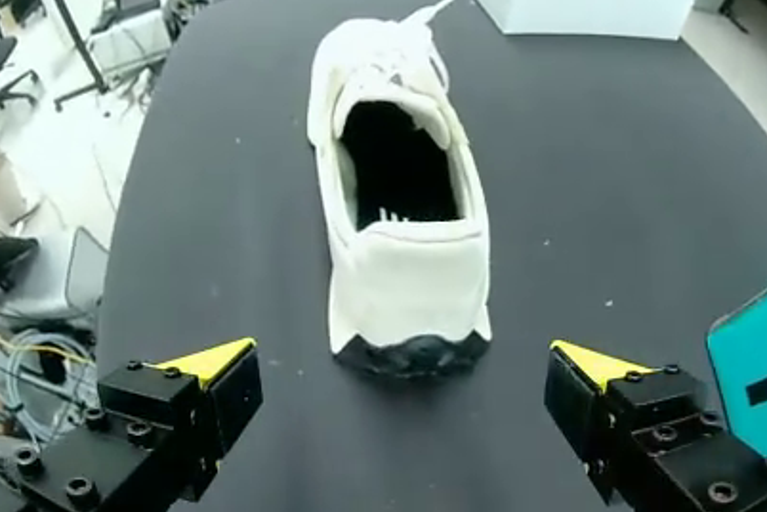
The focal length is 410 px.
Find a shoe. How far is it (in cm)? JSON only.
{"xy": [405, 209], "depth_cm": 23.0}
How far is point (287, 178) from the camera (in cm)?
29.5
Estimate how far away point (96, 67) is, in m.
1.43
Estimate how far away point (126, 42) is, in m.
1.43
